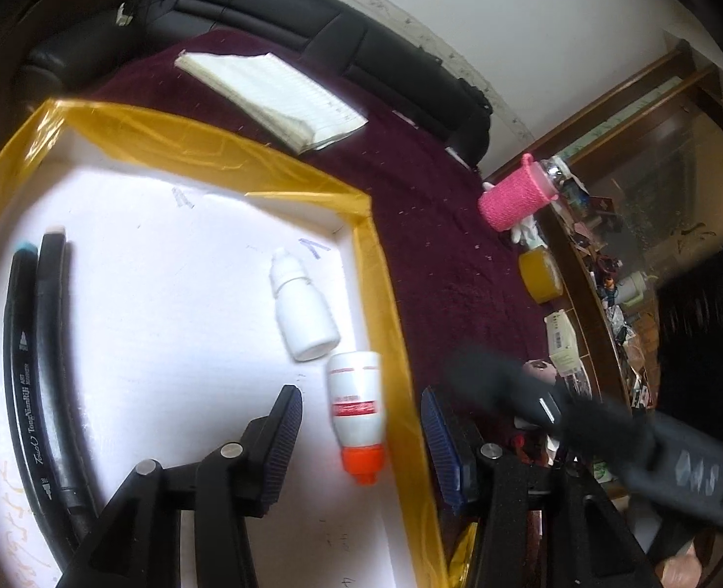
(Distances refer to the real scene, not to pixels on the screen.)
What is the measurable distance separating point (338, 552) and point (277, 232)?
186mm

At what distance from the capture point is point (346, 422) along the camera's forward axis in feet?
0.440

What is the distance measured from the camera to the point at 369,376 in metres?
0.142

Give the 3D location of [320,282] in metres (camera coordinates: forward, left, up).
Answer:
(0.187, 0.025, 0.007)

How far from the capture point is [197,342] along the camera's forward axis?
4.69 inches

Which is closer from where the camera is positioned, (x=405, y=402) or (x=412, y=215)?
(x=405, y=402)

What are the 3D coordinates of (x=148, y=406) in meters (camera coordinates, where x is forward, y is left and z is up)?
(0.092, 0.086, -0.043)

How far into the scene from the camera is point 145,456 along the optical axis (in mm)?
82

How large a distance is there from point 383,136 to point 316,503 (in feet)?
1.364

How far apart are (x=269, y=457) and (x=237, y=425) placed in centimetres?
4.8

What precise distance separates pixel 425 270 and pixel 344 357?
16.1 cm

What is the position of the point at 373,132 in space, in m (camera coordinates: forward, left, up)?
(0.366, -0.016, 0.220)

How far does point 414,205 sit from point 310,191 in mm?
180

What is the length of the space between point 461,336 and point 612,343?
1.009 m

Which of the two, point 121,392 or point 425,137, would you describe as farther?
point 425,137

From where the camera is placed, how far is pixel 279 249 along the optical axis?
0.568 feet

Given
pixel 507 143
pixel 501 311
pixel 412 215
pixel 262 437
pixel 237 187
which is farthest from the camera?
pixel 507 143

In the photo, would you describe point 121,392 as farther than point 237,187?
No

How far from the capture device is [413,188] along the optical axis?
1.150 ft

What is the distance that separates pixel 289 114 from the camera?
0.250 meters

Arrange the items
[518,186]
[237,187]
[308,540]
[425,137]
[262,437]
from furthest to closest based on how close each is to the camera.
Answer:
1. [425,137]
2. [518,186]
3. [237,187]
4. [308,540]
5. [262,437]

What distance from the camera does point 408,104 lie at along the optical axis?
114.8 cm

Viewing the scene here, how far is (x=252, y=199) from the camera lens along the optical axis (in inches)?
6.73
